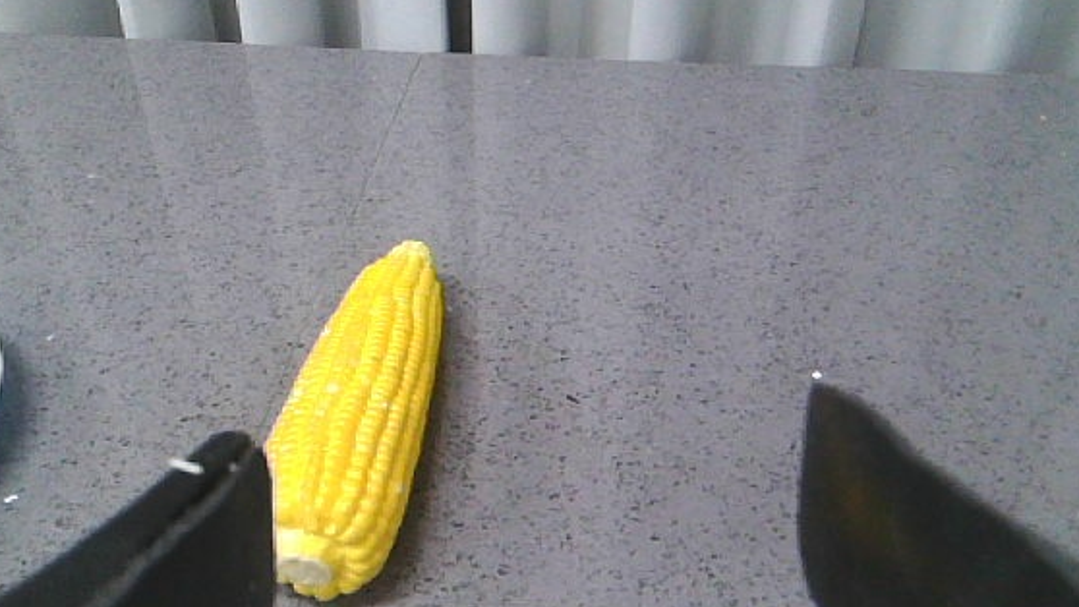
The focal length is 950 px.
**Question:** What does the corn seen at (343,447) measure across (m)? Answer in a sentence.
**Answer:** A grasp on the corn seen at (343,447) requires a jaw opening of about 0.049 meters.

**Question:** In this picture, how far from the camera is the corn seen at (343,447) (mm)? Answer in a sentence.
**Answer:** The distance from the camera to the corn seen at (343,447) is 311 millimeters.

